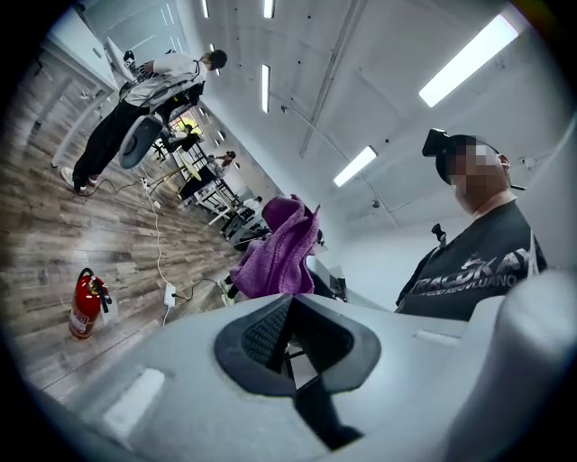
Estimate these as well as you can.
What's the distance from my viewpoint to the point at 366,128? 1.82 meters
Tell me if the point at 301,224 is farther away than the point at 315,117. no
Tell me if the point at 279,159 is beyond 9 meters from the camera. no
How long would a straight line from the point at 295,157 to the point at 366,128 be? 2.44 meters
